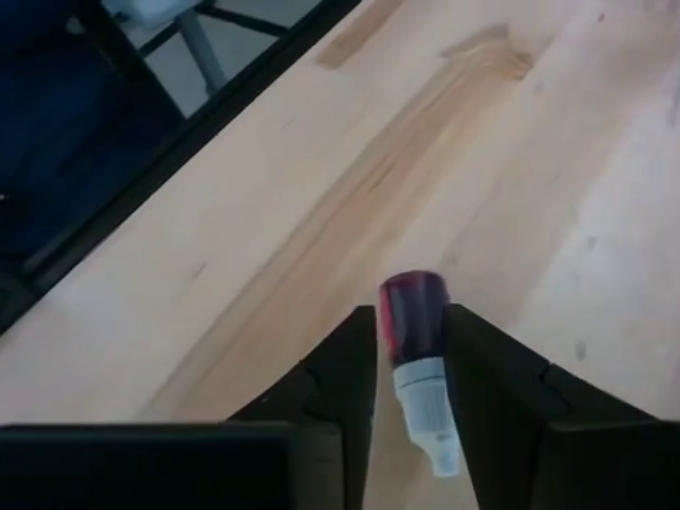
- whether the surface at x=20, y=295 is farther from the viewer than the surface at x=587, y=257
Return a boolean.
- True
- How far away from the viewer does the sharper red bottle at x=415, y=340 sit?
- Roughly 11.2 cm.
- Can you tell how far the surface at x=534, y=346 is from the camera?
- Approximately 12.0 cm.
